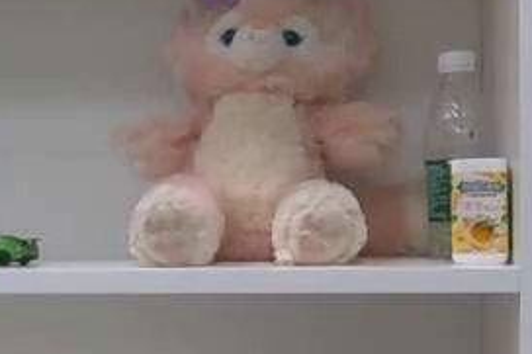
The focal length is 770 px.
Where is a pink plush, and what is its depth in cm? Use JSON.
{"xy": [268, 61], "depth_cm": 66.6}
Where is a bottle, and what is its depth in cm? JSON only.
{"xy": [450, 135], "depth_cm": 65.3}
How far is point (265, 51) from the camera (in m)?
0.665
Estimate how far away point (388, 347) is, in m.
0.788
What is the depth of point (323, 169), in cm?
68.5
